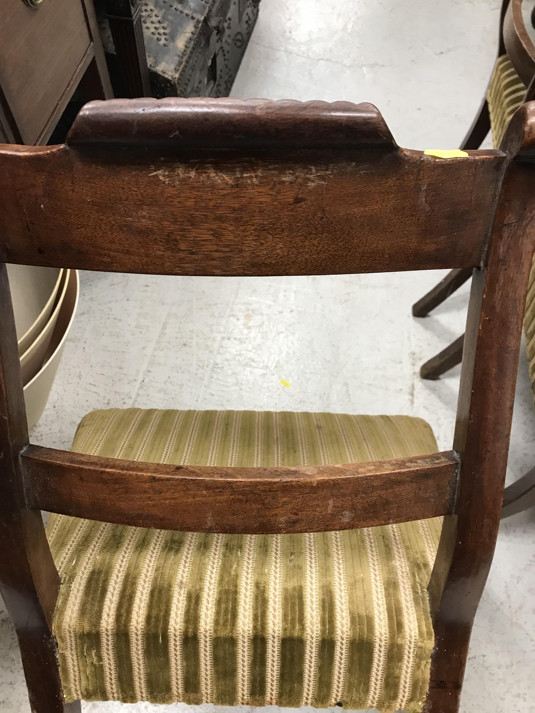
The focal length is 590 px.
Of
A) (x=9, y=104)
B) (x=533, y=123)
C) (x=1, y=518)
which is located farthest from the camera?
(x=9, y=104)

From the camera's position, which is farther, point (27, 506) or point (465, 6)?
point (465, 6)

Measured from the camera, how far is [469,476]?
18.7 inches

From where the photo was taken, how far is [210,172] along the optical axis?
14.2 inches

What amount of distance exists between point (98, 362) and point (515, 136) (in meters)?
1.21

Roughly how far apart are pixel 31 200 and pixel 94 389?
1.04 m

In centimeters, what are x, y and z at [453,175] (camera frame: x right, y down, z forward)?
(12, -11, 37)

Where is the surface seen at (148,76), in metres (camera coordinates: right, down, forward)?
(-0.32, -0.75, 1.58)

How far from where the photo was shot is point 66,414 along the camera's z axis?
4.32 feet

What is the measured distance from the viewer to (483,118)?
146 centimetres

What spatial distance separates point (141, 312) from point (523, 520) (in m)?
1.01

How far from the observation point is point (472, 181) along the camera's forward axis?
37 centimetres

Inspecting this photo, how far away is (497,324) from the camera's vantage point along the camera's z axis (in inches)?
17.1

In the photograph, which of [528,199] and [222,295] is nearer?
[528,199]

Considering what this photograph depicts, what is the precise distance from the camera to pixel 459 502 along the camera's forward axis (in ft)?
1.59

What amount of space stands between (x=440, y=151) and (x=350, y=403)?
102cm

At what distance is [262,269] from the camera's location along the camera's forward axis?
398 millimetres

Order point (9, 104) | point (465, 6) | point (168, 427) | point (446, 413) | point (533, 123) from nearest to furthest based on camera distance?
point (533, 123) → point (168, 427) → point (9, 104) → point (446, 413) → point (465, 6)

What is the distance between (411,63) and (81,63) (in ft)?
5.22

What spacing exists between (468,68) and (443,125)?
0.48 metres

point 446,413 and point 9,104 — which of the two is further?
point 446,413

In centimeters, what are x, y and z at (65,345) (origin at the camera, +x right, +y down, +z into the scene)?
(-50, -3, 145)

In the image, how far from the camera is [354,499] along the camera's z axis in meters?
0.47
